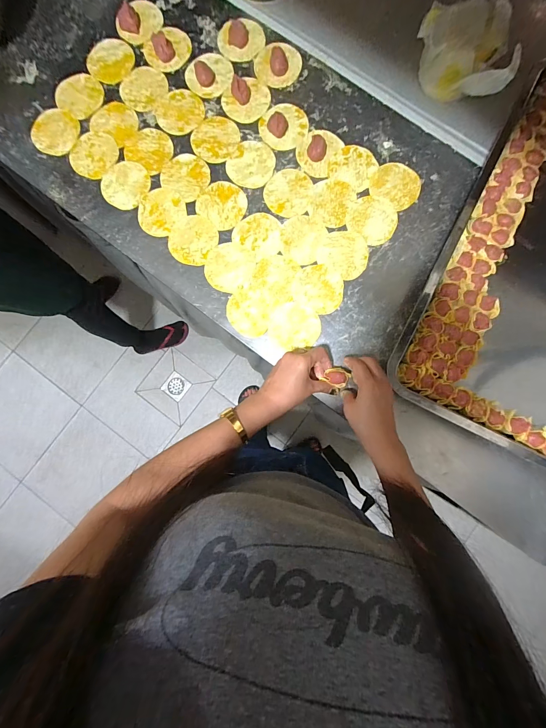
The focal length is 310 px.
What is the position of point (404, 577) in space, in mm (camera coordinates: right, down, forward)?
(78, 126, 182)

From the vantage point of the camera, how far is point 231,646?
13.7 cm

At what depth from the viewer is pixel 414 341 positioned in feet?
1.535

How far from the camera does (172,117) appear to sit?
0.539 metres

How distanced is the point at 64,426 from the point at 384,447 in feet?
4.556

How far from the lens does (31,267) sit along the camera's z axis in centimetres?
84.3

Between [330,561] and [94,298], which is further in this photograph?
[94,298]

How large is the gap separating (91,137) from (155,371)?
895 mm

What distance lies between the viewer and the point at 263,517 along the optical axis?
0.194 meters

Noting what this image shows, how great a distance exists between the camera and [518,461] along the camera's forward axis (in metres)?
0.474

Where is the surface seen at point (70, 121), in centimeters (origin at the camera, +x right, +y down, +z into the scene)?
(-34.9, -41.9, 53.3)

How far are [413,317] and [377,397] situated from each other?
5.80 inches

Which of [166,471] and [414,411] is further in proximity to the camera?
[414,411]

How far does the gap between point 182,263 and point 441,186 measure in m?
0.455

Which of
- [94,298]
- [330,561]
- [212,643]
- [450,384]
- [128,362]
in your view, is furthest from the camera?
[128,362]

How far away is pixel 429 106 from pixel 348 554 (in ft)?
2.292

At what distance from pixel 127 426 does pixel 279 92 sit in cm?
123.2

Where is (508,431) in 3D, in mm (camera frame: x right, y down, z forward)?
(343, 98, 450)

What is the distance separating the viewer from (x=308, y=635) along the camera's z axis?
0.486 ft

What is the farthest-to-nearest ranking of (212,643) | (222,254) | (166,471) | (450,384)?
(222,254) > (450,384) > (166,471) > (212,643)

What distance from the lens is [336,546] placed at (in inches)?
7.51

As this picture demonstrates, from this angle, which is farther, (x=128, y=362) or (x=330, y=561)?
(x=128, y=362)

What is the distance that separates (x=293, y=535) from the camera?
7.42 inches
